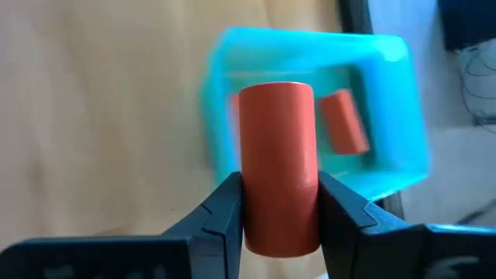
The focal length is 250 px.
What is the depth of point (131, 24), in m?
0.18
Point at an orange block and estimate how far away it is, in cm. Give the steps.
Pixel: (339, 111)
Endpoints: (334, 94), (353, 153)
Size in pixels = √((353 − 334)² + (153 − 94)²) = 62 px
True size ≈ 6.1 cm
Distance = focal length × true size ÷ size in pixels = 250 × 6.1 ÷ 62 = 24.6 cm
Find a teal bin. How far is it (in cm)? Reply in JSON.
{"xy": [333, 61], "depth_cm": 25.4}
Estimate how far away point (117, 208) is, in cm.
16.7
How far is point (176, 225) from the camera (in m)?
0.07
